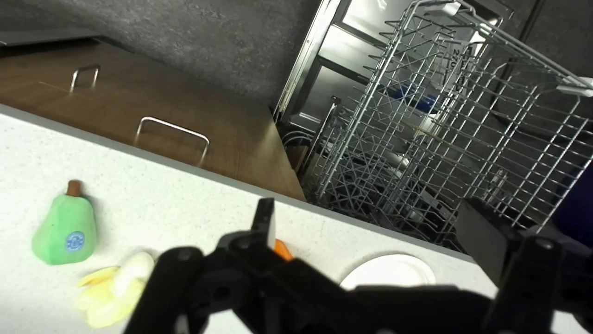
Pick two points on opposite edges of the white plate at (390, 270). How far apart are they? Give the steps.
Actual size: about 13.8 cm
Edges: (349, 273), (430, 268)
Size in pixels = sqrt((430 - 349)^2 + (273 - 268)^2) = 81 px
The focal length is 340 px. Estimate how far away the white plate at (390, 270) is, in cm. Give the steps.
Distance from the camera = focal length * actual size / size in pixels = 340 * 13.8 / 81 = 57.9 cm
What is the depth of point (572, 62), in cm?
143.5
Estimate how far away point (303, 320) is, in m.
0.083
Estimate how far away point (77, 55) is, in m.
0.797
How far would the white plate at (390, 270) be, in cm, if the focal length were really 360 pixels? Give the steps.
Distance from the camera = focal length * actual size / size in pixels = 360 * 13.8 / 81 = 61.3 cm
